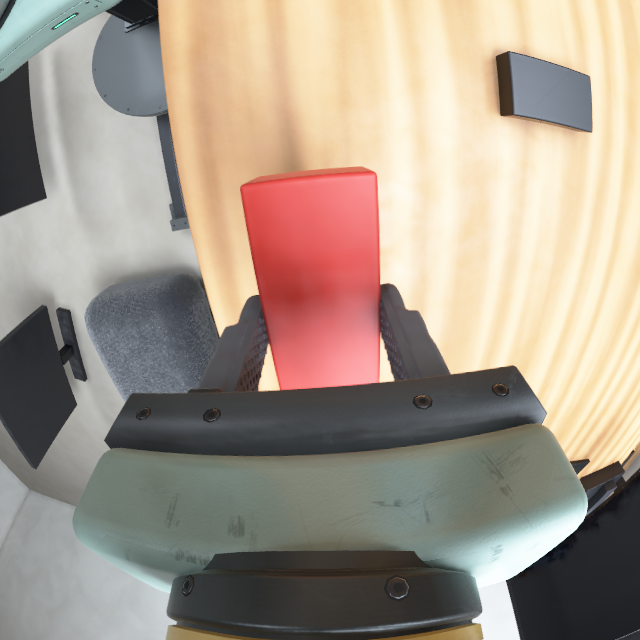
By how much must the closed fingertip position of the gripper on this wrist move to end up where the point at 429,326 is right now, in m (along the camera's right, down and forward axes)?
(0.124, 0.015, 0.185)

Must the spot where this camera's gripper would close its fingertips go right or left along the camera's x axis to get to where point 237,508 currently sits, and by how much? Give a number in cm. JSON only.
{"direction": "left", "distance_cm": 1.6}

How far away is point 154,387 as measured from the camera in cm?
102.5

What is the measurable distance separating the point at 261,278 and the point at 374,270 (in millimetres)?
49

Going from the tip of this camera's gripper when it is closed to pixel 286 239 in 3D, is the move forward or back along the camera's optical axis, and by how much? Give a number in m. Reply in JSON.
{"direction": "back", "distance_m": 0.037}

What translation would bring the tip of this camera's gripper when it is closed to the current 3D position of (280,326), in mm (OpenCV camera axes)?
(-20, 10, -15)

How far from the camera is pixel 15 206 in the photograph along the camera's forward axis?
0.634 m

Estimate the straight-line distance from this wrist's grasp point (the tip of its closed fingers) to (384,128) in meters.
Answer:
0.190

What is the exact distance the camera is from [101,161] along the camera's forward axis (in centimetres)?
86.3

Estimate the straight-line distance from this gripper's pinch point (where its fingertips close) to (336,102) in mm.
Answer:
196

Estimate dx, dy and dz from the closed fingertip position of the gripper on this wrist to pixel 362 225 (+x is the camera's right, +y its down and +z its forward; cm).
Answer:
(1.6, -3.1, -4.0)

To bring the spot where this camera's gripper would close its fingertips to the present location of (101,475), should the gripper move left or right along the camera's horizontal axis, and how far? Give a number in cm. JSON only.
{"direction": "left", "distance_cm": 5.1}

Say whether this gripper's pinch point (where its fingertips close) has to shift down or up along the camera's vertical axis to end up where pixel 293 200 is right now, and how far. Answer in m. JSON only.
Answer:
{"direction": "up", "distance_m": 0.040}

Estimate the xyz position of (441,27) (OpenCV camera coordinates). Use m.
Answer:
(0.111, -0.267, 0.186)

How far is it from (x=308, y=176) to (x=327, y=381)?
0.103 metres

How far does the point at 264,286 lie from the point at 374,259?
0.049 meters

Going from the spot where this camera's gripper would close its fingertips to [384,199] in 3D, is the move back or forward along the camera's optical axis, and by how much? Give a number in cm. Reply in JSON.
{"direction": "forward", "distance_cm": 11.4}

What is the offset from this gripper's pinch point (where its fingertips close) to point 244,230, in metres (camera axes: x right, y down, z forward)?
(-0.074, -0.080, 0.130)

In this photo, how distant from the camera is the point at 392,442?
0.200ft

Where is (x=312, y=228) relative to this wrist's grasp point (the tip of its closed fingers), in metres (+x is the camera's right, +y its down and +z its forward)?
(-0.004, -0.030, -0.039)
